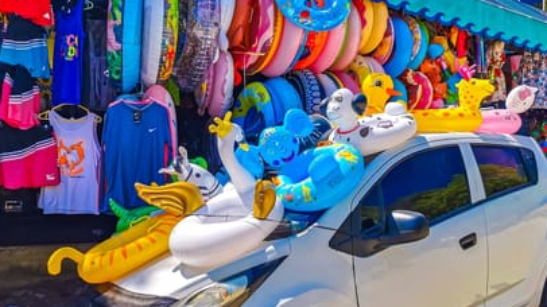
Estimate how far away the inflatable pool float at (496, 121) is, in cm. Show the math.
Endpoints: (482, 120), (521, 122)
Physical size ≈ 30.2 cm
Apparent size = √((521 − 482)² + (122 − 120)²) = 39 px
Focal length ≈ 570 px
Depth = focal length × physical size ÷ apparent size = 570 × 30.2 ÷ 39 = 441.4 cm
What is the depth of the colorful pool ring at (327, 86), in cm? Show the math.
Endpoints: (320, 73), (329, 97)
Physical size ≈ 26.8 cm
Apparent size = √((329 − 320)² + (97 − 73)²) = 26 px
Depth = focal length × physical size ÷ apparent size = 570 × 26.8 ÷ 26 = 587.5 cm
